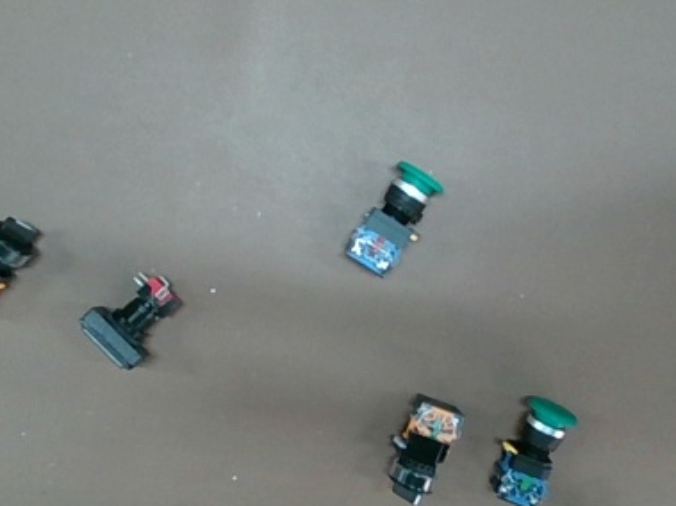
Q: From the camera, how far is pixel (x=97, y=230)?
A: 506 mm
Q: Camera distance of pixel (x=234, y=487)?
A: 520 mm
Q: How far from the camera would you say pixel (x=628, y=334) is?
A: 522 mm
Q: Range to pixel (x=411, y=414)?
A: 519 mm
Q: If I'm looking through this camera, how far away is pixel (x=129, y=448)?
A: 516 mm
Q: So how far is pixel (x=628, y=334) from pixel (x=234, y=487)?
A: 323 mm
